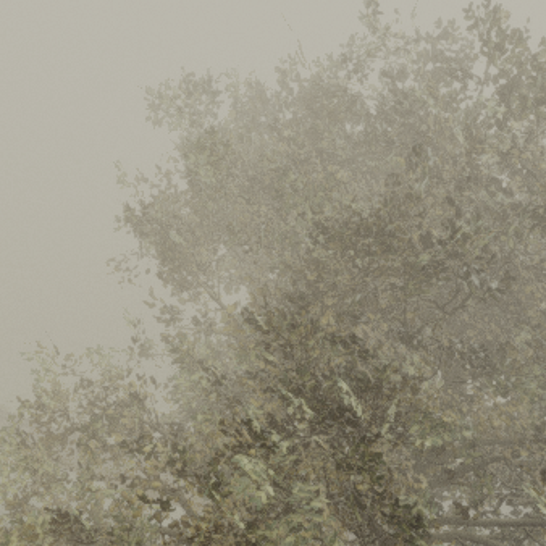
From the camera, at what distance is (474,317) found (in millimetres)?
10466

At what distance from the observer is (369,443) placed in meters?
7.10

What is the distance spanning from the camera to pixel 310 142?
1195 centimetres

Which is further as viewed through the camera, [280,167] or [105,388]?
[105,388]

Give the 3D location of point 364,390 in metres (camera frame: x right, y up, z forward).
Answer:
(1.43, -1.81, 7.72)

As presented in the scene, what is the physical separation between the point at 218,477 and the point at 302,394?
5.70ft

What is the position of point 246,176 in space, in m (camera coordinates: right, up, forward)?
(-0.54, 2.21, 12.40)

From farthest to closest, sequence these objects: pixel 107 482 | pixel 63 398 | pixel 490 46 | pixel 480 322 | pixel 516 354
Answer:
pixel 63 398, pixel 107 482, pixel 480 322, pixel 516 354, pixel 490 46

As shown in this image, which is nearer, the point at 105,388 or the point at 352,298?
the point at 352,298

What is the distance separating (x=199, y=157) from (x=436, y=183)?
14.2 ft

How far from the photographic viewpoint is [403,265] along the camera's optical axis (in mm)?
8284

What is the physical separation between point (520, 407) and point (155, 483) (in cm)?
670

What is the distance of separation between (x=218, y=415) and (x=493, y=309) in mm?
5867

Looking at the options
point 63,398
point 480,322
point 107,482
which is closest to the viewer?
point 480,322

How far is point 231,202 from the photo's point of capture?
1296cm

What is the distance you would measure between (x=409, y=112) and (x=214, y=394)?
27.4 feet

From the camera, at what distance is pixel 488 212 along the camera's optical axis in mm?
8619

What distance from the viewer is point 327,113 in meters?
10.1

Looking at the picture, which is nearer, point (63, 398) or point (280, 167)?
point (280, 167)

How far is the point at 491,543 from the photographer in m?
9.58

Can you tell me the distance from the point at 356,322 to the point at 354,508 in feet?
10.1

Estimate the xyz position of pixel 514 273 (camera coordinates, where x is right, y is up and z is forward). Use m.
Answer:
(4.60, -0.02, 9.40)

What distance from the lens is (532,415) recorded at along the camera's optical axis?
8.69 meters
